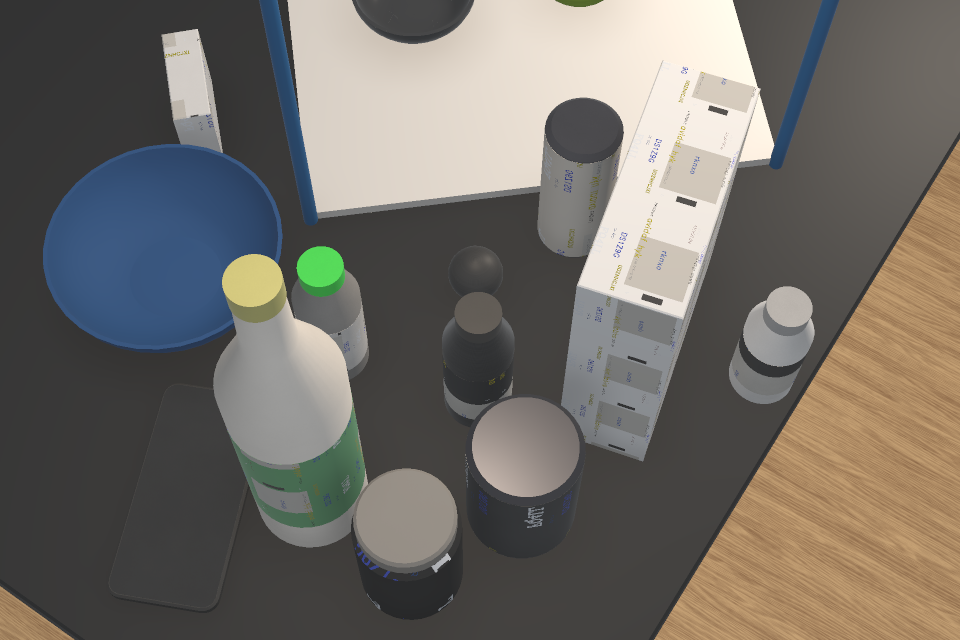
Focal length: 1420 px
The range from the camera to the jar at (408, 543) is 84.1 centimeters.
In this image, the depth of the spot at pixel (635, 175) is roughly 83.7 centimeters.
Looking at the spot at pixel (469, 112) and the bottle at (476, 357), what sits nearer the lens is the bottle at (476, 357).
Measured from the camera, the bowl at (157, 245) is 105.8 centimeters away.
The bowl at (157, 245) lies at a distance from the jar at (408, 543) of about 34.8 centimeters.
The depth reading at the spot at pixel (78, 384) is 100.9 centimeters.
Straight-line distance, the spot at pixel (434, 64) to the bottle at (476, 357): 32.0 centimeters.
